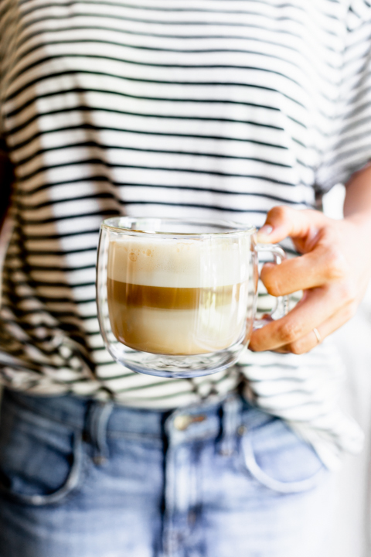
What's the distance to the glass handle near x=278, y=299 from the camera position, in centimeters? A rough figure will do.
37 cm, roughly.
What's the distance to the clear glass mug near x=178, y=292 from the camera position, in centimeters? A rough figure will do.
32 cm, roughly.
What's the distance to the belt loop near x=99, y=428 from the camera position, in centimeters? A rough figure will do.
47 cm, roughly.
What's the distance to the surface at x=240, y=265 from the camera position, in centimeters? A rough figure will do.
34 cm, roughly.
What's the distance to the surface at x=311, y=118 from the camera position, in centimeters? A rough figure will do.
44 cm, roughly.
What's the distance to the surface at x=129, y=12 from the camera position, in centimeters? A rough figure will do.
45 cm, roughly.
